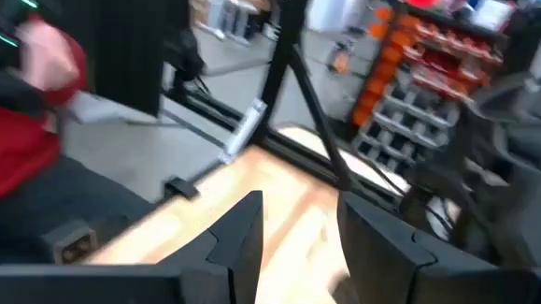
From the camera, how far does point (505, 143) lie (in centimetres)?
22.5

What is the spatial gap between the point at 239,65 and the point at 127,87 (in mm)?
1802

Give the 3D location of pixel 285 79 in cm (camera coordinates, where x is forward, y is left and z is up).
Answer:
(61.4, -3.0, 14.7)

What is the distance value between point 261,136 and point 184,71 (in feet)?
0.81

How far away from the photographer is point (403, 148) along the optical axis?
2.12 metres

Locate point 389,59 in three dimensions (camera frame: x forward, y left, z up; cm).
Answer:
(219.8, -86.9, 67.8)

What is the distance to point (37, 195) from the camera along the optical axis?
0.64 m

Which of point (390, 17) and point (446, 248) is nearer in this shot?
point (446, 248)

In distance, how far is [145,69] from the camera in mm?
2018

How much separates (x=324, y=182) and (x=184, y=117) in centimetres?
183.5

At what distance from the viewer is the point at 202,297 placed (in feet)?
0.14

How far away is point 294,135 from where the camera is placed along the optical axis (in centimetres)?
76.1

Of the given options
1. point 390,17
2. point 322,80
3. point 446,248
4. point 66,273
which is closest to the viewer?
point 66,273

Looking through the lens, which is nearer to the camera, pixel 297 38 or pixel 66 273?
pixel 66 273

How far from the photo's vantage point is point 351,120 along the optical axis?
2.57 m

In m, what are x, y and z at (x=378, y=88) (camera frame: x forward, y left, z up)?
(2.322, -0.836, 0.491)

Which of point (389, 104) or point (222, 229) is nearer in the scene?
point (222, 229)

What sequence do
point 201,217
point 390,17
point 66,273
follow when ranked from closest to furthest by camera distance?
1. point 66,273
2. point 201,217
3. point 390,17

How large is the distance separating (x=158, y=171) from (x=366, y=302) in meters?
1.78

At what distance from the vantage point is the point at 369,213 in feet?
0.28

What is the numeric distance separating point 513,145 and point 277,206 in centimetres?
37.8

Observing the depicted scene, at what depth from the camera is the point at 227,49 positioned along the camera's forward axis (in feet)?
13.49

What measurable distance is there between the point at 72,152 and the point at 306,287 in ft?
5.63
